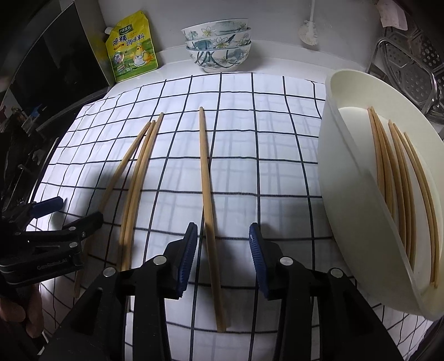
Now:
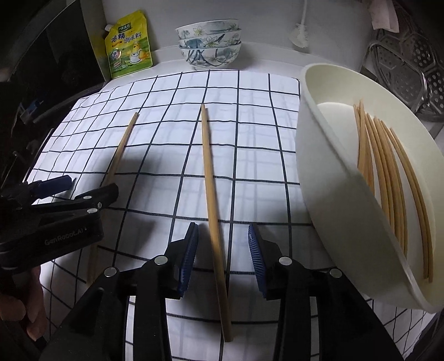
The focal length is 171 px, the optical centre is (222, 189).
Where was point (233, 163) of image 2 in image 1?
[256, 177]
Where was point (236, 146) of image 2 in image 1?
[258, 159]
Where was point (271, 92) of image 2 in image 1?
[287, 96]
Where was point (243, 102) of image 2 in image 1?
[259, 108]
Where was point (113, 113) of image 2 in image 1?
[122, 122]
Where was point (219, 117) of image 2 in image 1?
[237, 126]
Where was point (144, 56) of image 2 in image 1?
[148, 58]
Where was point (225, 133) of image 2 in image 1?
[245, 144]
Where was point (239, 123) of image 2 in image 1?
[258, 133]
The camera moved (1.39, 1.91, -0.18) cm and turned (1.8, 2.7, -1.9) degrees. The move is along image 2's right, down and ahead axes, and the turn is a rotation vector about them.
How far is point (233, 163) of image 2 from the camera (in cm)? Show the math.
Same point in image 1: (256, 177)
Lens distortion: small
Without the rotation = (256, 177) rotated by (-1.8, -2.7, 1.9) degrees = (248, 183)
Parallax in y = 183 - 163 = 20 px
Pixels from centre = 183 - 189 = -6 px
Depth = (focal length * move down - pixels from centre * move ahead) / parallax = (171 * 1.91 - (-6) * (-0.18)) / 20 = (326.61 - 1.08) / 20 = 325.53 / 20 = 16.3 cm
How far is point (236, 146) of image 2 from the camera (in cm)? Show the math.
Same point in image 1: (258, 159)
Lens distortion: small
Without the rotation = (258, 159) rotated by (-1.8, -2.7, 1.9) degrees = (250, 166)
Parallax in y = 166 - 146 = 20 px
Pixels from centre = 166 - 189 = -23 px
Depth = (focal length * move down - pixels from centre * move ahead) / parallax = (171 * 1.91 - (-23) * (-0.18)) / 20 = (326.61 - 4.14) / 20 = 322.47 / 20 = 16.1 cm
